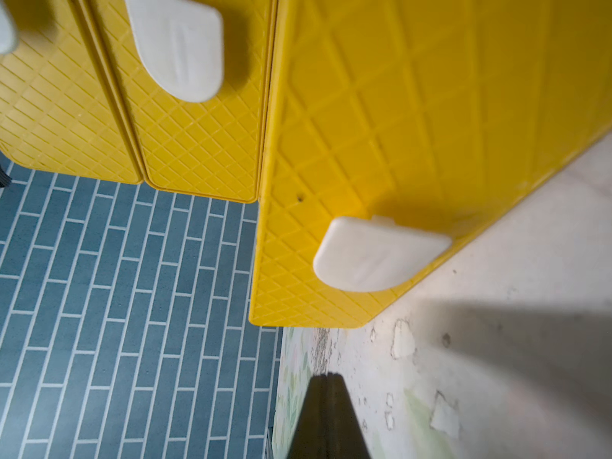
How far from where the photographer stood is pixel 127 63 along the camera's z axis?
0.405ft

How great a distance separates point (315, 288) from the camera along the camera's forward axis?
109mm

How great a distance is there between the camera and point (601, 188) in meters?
0.05

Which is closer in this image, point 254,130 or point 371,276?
point 371,276

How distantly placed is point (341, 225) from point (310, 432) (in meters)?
0.05

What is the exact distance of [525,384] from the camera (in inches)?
2.38

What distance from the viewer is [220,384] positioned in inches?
22.95

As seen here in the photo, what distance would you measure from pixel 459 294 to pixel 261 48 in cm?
12.0

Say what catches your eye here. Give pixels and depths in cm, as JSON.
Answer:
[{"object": "bench", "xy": [546, 317], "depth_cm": 5.8}, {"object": "blue brick-pattern wall", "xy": [89, 317], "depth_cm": 56.9}]

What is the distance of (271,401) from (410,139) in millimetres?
673

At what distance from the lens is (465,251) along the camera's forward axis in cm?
8.5

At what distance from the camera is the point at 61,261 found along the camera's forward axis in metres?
0.58

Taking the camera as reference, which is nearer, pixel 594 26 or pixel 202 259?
pixel 594 26

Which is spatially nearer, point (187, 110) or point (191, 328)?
point (187, 110)

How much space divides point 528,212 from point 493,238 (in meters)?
0.01

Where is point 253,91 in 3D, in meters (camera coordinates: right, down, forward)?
(-0.025, -0.062, 0.128)

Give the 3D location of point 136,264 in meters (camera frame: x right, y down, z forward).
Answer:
(-0.384, 0.075, 0.608)

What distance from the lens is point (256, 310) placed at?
13.0 cm
